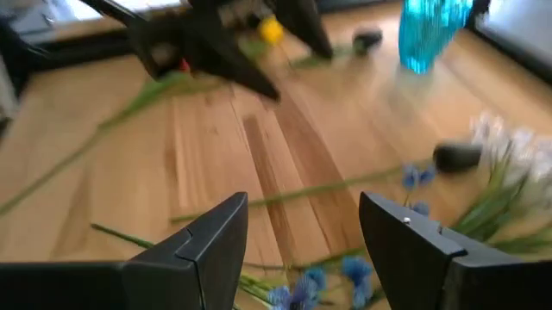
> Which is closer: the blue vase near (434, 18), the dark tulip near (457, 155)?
The dark tulip.
